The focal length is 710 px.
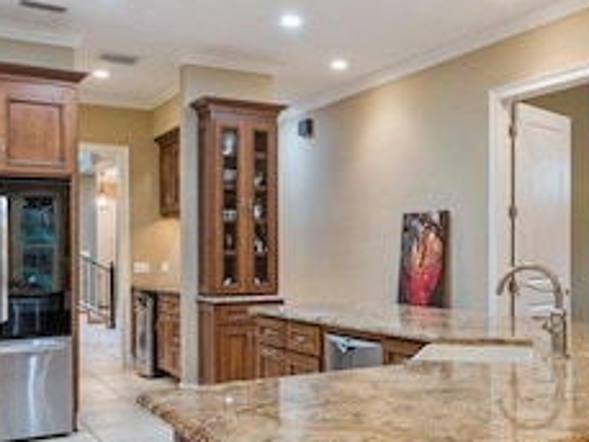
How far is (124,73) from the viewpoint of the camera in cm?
678

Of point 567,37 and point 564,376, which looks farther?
point 567,37

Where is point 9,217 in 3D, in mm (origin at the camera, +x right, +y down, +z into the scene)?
(-1799, -13, 4857)

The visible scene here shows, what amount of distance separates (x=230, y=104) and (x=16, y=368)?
2587mm

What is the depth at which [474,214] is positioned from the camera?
17.5ft

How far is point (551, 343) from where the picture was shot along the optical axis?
2.45 meters

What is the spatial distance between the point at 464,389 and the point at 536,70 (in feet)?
11.9

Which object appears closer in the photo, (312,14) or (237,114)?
(312,14)

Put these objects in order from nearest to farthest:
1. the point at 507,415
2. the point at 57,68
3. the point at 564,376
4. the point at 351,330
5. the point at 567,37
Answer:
the point at 507,415 → the point at 564,376 → the point at 351,330 → the point at 567,37 → the point at 57,68

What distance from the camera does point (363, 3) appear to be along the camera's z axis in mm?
4794

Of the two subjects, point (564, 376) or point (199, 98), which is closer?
point (564, 376)

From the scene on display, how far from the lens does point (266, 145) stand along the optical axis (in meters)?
6.17

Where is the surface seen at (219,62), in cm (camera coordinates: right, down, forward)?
(-59, -134, 625)

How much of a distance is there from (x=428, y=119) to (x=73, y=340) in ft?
10.6

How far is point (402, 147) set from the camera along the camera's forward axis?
6.21 metres

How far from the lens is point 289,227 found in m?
8.05

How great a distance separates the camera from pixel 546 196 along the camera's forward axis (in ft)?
17.2

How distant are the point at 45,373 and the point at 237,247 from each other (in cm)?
180

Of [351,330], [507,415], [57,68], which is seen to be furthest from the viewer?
[57,68]

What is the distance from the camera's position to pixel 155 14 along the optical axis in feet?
16.8

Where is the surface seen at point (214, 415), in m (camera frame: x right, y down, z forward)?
(-0.16, 0.41, 1.51)

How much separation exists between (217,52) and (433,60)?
5.89 ft

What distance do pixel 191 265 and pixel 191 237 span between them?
23 cm
